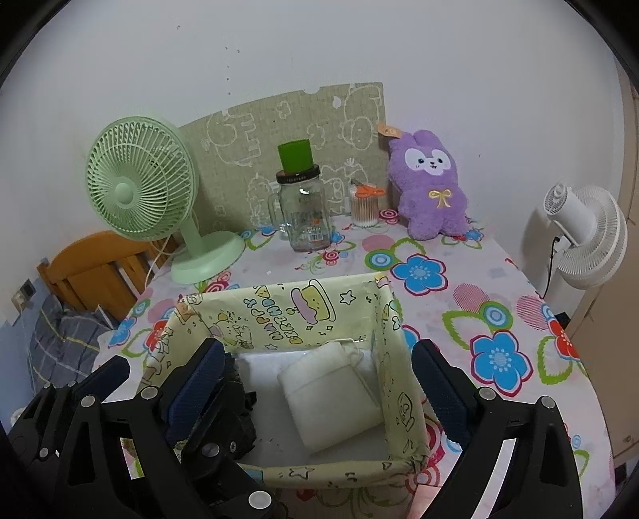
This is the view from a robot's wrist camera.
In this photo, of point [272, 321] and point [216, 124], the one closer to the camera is point [272, 321].
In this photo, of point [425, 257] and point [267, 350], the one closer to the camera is point [267, 350].
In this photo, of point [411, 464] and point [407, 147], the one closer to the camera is point [411, 464].
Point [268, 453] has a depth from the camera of 17.3 cm.
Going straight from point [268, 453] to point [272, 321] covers 12.6 cm.
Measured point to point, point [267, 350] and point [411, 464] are 19.2 cm apart.
